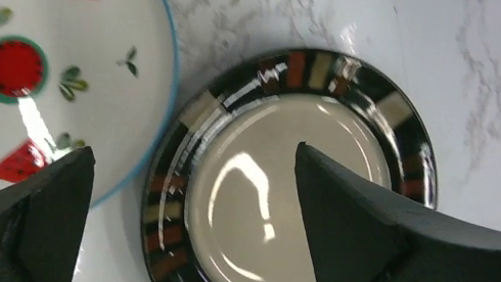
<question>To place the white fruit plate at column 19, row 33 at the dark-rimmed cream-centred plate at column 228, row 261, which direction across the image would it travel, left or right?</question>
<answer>right</answer>
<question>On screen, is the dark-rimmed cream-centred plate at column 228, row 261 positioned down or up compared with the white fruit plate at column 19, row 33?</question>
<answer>down</answer>
